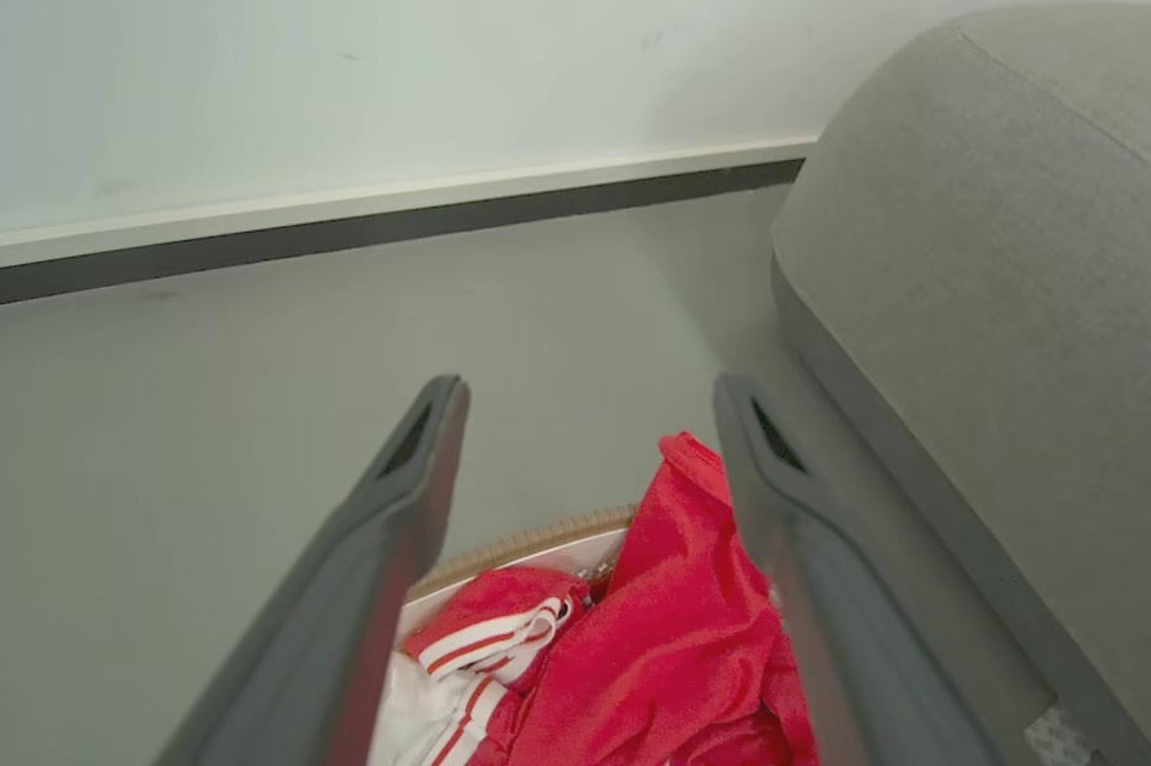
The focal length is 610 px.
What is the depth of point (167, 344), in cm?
53.2
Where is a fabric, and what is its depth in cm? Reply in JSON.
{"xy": [1080, 225], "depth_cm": 33.6}
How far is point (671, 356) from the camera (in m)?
0.616
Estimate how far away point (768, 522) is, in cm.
8.2
